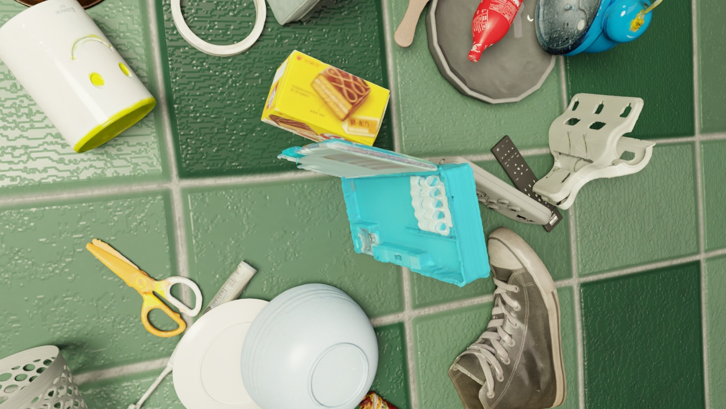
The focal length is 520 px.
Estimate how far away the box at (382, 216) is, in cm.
48.0
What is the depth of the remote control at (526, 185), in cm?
67.1
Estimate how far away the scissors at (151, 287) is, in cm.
51.3
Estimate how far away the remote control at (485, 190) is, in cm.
61.4
